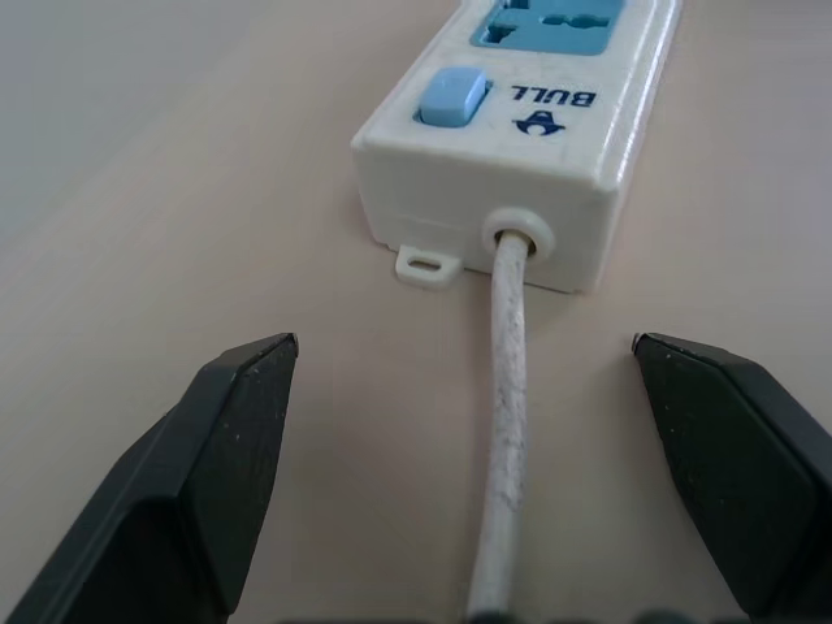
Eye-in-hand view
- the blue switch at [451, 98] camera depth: 0.10m
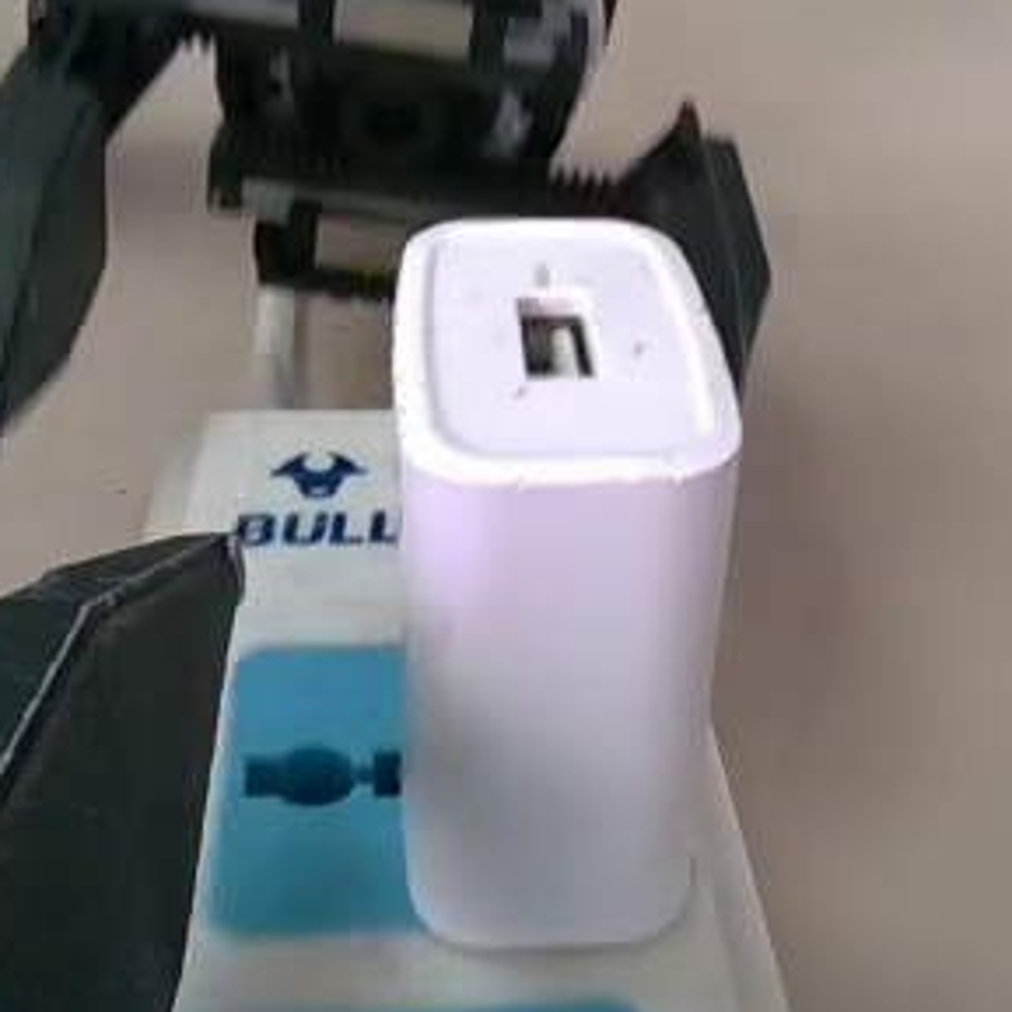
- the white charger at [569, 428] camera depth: 0.09m
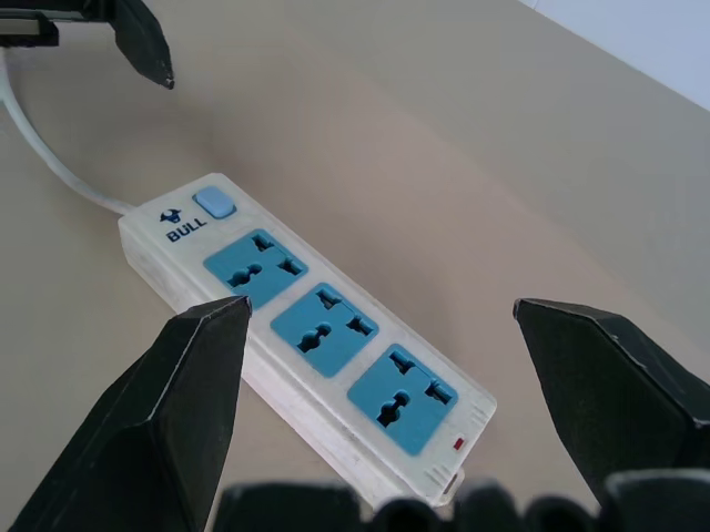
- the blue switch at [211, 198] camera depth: 0.22m
